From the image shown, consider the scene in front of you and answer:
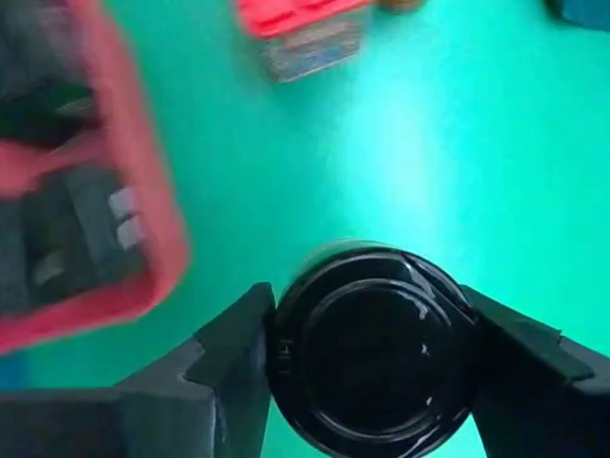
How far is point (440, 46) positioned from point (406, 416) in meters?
0.247

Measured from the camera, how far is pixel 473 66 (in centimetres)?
26.1

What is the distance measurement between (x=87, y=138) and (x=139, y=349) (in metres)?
0.143

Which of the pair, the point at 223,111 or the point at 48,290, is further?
the point at 223,111

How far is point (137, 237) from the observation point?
0.698 feet

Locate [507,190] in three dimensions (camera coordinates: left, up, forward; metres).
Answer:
(-0.134, 0.026, 0.265)

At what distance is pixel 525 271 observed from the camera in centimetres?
26.8

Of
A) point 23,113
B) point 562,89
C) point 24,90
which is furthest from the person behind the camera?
point 562,89

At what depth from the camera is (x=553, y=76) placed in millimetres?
259

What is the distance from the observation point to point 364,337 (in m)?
0.082

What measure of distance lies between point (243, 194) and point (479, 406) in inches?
8.35

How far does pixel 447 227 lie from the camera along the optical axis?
26.8 cm

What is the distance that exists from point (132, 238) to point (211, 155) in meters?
0.086

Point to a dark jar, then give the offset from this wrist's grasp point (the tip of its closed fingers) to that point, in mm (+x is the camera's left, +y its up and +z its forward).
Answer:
(367, 355), offset (3, -6, -27)

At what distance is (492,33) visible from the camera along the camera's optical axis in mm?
259

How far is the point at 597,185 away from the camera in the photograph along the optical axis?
26.2cm

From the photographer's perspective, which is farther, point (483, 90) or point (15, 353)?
point (15, 353)

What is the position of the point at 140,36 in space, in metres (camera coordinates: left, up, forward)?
(0.106, 0.124, 0.269)
